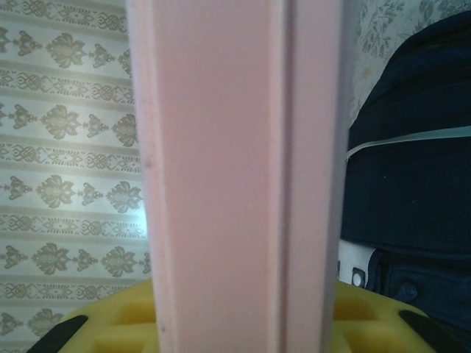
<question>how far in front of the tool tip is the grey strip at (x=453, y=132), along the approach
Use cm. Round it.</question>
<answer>17 centimetres</answer>
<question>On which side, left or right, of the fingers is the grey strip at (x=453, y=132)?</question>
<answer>Right</answer>
